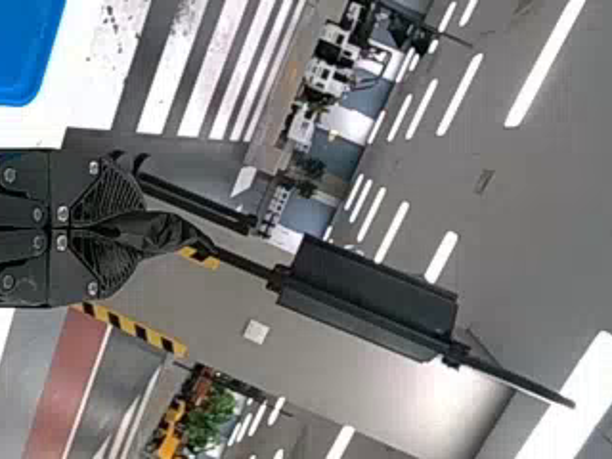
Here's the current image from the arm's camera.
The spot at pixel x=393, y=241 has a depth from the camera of 6.20 meters.
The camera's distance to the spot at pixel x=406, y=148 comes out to 7.94 meters.
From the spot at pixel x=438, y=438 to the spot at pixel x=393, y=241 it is 3.85 meters.
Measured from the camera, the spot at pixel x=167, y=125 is 2.82 meters away.
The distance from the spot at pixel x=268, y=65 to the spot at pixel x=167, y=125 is 2.78 meters.
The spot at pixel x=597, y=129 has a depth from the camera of 2.77 meters.
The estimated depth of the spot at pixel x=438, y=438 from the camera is 2.53 meters.
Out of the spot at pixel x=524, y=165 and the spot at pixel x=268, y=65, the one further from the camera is the spot at pixel x=268, y=65.
